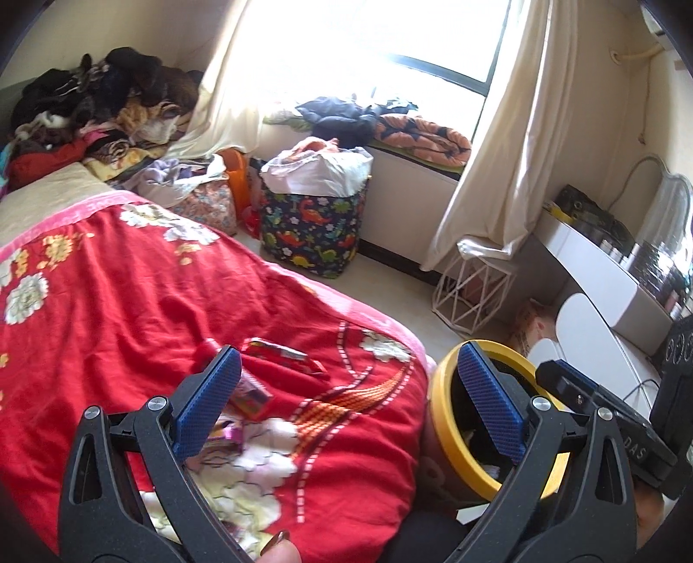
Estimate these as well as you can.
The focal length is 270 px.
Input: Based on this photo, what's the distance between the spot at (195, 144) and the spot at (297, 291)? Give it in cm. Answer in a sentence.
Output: Taking depth into account, the spot at (195, 144) and the spot at (297, 291) are 143.0 cm apart.
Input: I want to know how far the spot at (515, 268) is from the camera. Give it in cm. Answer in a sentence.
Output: The spot at (515, 268) has a depth from the camera of 106.5 cm.
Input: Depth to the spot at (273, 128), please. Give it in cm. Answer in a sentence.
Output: From the lens, the spot at (273, 128) is about 145.6 cm away.
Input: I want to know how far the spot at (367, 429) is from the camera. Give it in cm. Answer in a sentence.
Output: The z-distance from the camera to the spot at (367, 429) is 23.3 cm.
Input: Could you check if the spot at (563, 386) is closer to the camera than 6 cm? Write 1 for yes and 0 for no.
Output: 0
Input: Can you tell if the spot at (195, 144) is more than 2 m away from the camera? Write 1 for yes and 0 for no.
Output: 0
